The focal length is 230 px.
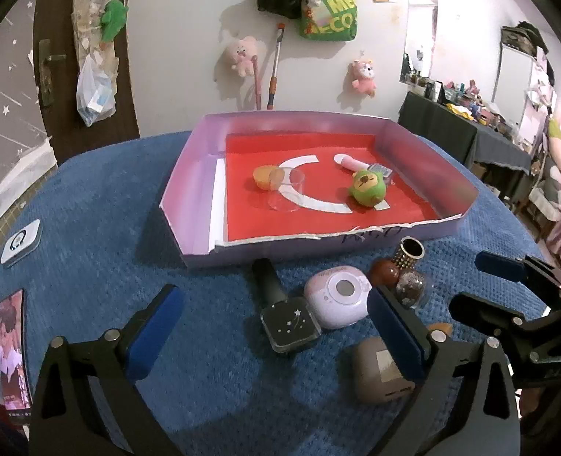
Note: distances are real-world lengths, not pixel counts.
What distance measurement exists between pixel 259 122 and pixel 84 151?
32.72 inches

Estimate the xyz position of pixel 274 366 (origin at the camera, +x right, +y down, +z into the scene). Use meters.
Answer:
(-0.003, 0.091, 0.129)

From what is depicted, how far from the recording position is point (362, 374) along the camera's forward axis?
0.113 metres

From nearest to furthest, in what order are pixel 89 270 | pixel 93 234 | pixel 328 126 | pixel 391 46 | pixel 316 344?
pixel 316 344
pixel 89 270
pixel 93 234
pixel 328 126
pixel 391 46

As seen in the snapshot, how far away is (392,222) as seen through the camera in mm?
235

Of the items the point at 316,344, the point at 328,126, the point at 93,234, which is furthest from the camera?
the point at 328,126

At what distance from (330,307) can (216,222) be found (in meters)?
0.140

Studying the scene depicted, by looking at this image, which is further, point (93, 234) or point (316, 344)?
point (93, 234)

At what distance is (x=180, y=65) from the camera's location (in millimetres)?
950

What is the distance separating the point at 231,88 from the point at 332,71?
2.030 ft

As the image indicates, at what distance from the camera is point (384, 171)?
0.917ft

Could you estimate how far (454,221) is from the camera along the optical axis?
0.193 meters

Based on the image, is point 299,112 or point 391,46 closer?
point 299,112

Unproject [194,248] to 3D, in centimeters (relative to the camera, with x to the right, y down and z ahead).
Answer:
(-7.8, 1.9, 19.6)

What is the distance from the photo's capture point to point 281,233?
0.216m

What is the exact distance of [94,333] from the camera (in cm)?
12.2

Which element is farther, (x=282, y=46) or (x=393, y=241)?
(x=282, y=46)

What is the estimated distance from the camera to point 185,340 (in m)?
0.137

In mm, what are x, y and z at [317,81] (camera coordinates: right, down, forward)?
(231, -883, 1156)

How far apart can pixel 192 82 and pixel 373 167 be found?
124.1 cm

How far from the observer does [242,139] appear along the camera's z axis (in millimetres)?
317

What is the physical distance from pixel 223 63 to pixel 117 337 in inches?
53.96

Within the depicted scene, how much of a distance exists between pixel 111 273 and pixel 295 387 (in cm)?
18.4
